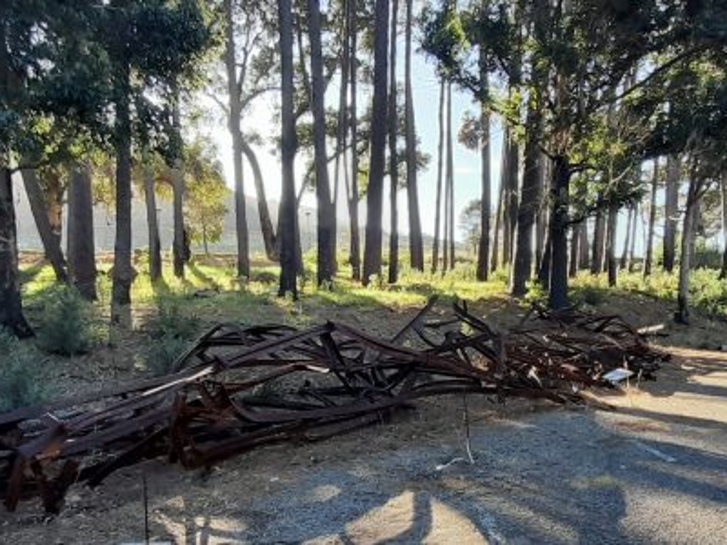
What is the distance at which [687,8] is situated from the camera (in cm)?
1394

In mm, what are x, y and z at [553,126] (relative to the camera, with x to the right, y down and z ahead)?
(3922, -3065, 14544)

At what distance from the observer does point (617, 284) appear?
71.1 ft

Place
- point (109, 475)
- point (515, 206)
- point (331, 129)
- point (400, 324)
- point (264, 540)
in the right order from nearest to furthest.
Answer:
point (264, 540), point (109, 475), point (400, 324), point (515, 206), point (331, 129)

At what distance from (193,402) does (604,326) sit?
553 centimetres

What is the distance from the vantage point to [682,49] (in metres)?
14.7

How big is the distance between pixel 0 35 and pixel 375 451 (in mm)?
6558

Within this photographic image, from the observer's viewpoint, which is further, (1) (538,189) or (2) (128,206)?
(1) (538,189)

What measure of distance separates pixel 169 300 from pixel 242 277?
30.3ft

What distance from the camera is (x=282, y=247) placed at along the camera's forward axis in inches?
611

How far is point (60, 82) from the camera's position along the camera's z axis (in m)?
7.35

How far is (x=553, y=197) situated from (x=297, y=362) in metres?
11.8

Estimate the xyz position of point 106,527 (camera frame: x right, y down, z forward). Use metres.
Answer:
(-1.13, 1.12, 2.81)

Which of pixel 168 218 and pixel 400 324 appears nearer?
pixel 400 324

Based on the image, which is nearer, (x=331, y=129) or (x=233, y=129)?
(x=233, y=129)

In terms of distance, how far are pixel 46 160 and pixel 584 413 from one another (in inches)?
272

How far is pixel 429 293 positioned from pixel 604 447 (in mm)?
13014

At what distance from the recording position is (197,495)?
3172mm

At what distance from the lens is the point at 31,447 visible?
7.52 ft

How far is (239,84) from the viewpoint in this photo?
88.5 ft

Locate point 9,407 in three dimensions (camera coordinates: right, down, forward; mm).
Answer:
(-2774, 1068, 4926)

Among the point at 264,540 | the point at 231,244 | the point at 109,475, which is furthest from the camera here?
the point at 231,244

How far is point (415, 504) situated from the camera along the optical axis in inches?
120
